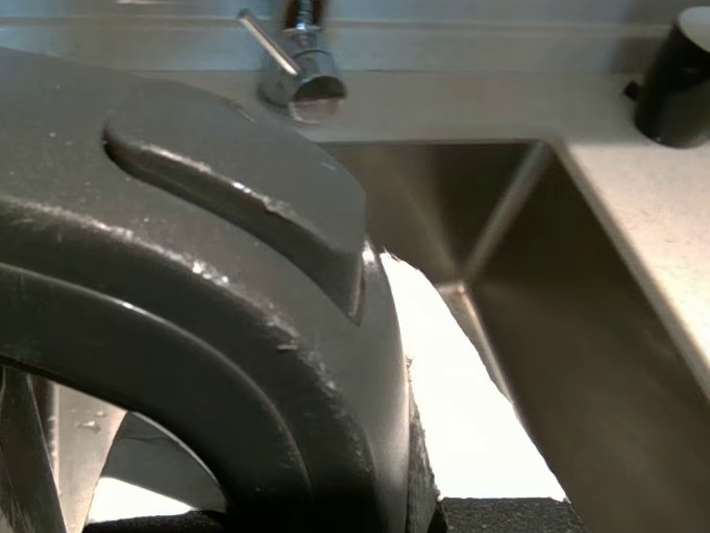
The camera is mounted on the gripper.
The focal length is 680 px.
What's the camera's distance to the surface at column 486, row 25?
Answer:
~647 mm
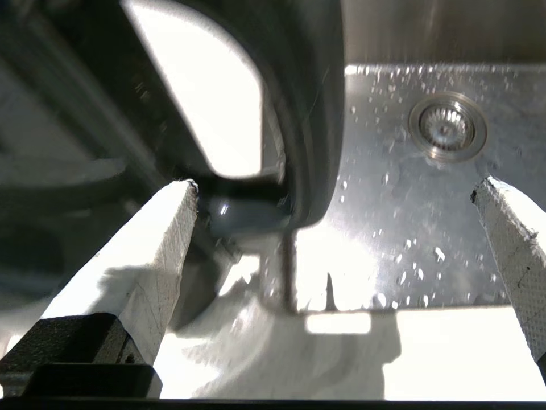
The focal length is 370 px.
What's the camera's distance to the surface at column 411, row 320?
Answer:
~243 mm
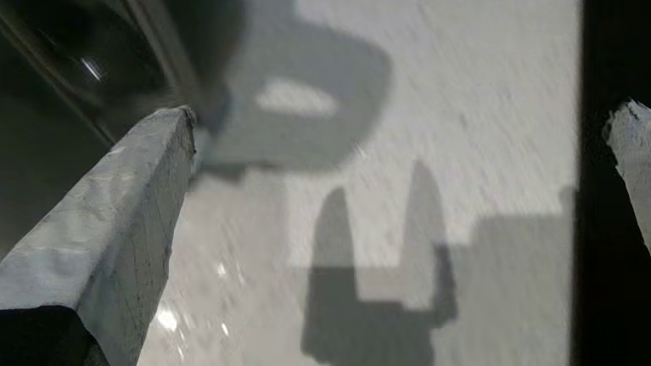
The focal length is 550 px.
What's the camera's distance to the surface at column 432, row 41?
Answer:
~283 mm
